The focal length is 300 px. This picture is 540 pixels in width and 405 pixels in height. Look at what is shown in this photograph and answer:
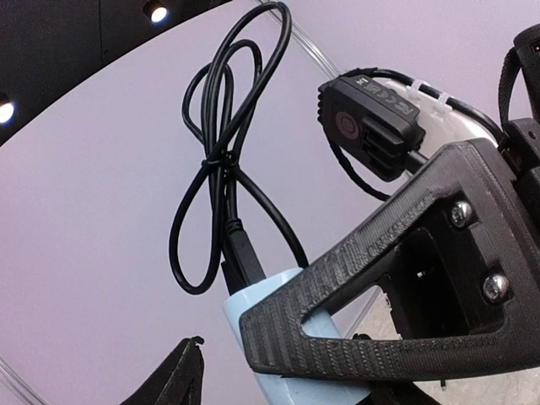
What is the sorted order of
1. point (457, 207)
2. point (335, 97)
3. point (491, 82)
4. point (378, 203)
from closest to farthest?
point (457, 207) → point (335, 97) → point (491, 82) → point (378, 203)

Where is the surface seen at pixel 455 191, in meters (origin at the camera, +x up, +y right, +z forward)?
(0.003, 0.045, 0.064)

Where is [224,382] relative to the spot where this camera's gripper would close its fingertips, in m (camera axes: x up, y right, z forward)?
(-0.364, -0.108, 0.505)

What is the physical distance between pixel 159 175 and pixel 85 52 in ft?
9.118

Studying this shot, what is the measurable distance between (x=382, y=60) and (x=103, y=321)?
3.168 feet

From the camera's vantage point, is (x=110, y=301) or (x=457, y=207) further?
(x=110, y=301)

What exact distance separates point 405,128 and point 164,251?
1.912 feet

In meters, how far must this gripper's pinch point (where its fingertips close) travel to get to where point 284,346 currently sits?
0.033

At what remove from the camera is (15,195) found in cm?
47.7

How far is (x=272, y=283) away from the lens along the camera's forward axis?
0.081 metres

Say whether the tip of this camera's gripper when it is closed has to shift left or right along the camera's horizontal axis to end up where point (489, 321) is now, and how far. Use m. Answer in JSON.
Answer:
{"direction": "right", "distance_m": 0.053}

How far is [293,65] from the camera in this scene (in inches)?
32.93

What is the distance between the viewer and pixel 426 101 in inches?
4.40

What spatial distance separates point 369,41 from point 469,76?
0.296 m

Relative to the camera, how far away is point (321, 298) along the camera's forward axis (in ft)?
0.218

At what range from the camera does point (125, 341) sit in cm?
53.0

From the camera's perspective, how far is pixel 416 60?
678 millimetres

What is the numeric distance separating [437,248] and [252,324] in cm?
5.3

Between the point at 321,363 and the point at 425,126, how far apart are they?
10.4 cm

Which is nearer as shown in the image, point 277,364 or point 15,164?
point 277,364

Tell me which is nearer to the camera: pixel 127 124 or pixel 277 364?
pixel 277 364

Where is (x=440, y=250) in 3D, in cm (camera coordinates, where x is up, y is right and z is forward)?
(-1.3, 4.5, 7.0)

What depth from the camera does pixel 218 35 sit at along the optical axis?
749 millimetres

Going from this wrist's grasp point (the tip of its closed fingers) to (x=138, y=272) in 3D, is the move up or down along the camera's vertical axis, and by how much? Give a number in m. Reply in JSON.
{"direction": "down", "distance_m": 0.095}

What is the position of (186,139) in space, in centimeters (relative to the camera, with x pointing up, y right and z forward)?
(14.7, -19.5, 66.5)

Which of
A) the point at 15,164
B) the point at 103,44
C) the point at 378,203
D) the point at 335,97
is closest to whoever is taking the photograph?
the point at 335,97

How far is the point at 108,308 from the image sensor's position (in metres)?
0.530
